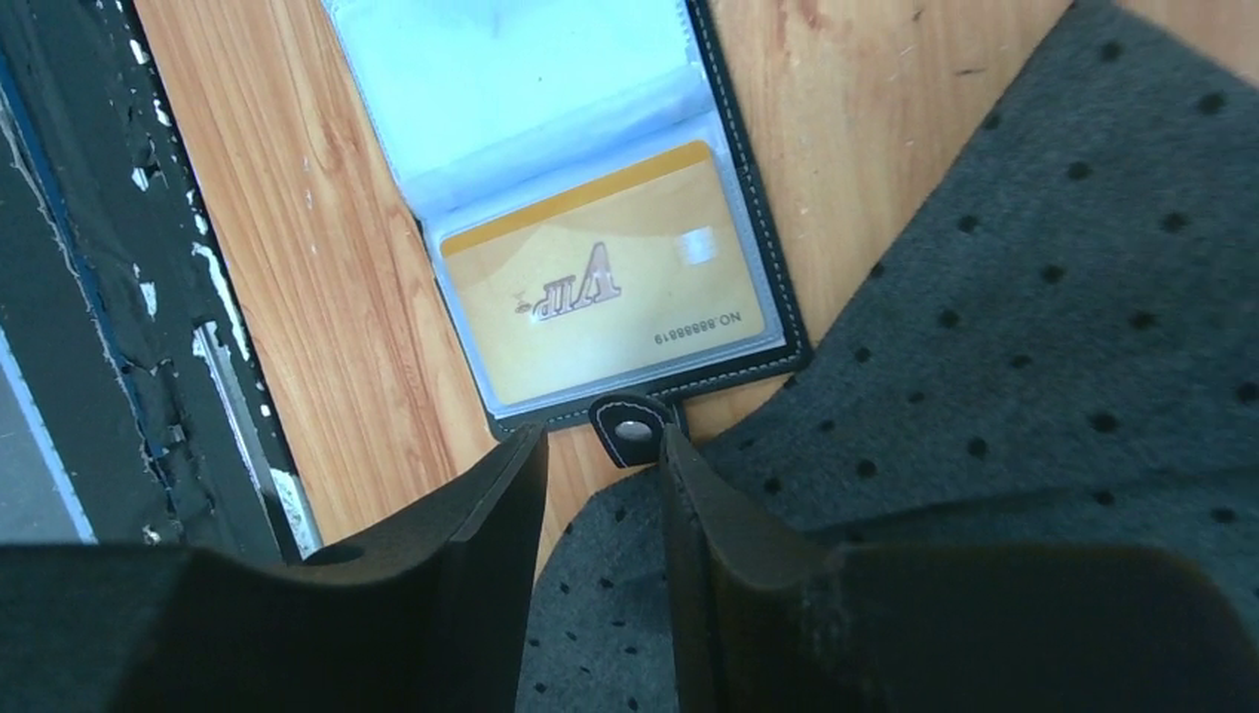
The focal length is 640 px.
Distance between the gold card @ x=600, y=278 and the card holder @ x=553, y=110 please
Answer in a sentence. A string stretched from the gold card @ x=600, y=278 to the card holder @ x=553, y=110 would measure 4.7 cm.
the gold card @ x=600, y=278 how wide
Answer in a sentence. A grasp on the gold card @ x=600, y=278 requires a jaw opening of about 5.3 cm.
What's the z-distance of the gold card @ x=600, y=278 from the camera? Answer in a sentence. The distance from the camera to the gold card @ x=600, y=278 is 18.1 cm.
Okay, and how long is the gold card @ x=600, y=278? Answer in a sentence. Judging from the image, the gold card @ x=600, y=278 is about 8.5 cm long.
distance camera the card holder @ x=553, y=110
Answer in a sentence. Along the camera's viewing axis, the card holder @ x=553, y=110 is 17.2 cm out.
